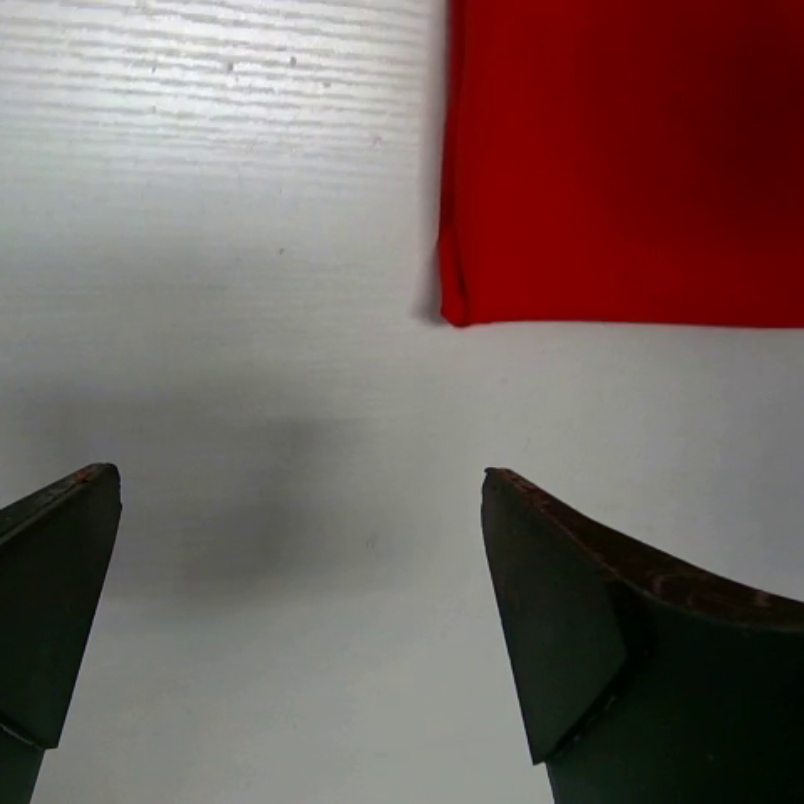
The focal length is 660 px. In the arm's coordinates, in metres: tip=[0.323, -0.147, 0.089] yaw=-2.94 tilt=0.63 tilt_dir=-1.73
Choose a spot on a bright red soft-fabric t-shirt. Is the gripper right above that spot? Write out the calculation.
Bright red soft-fabric t-shirt: at (659, 158)
Spot straight below the gripper: (248, 391)
Gap right in the image ≈ 0.139 m
Gap up in the image ≈ 0.076 m
Image right, in the arm's axes = (cos(yaw), sin(yaw)) = (cos(-2.94), sin(-2.94)) = (-0.980, -0.200)
Image up, in the arm's axes = (-sin(yaw), cos(yaw)) = (0.200, -0.980)
Move = gap right * image right + gap up * image up = 0.139 * (-0.980, -0.200) + 0.076 * (0.200, -0.980) = (-0.121, -0.102) m
Goal = tip + move = (0.323, -0.147) + (-0.121, -0.102) = (0.202, -0.249) m
Length of the move = sqrt((-0.121)^2 + (-0.102)^2) = 0.158 m
Lined up (within 0.02 m)? 0.158 >= 0.02, so no
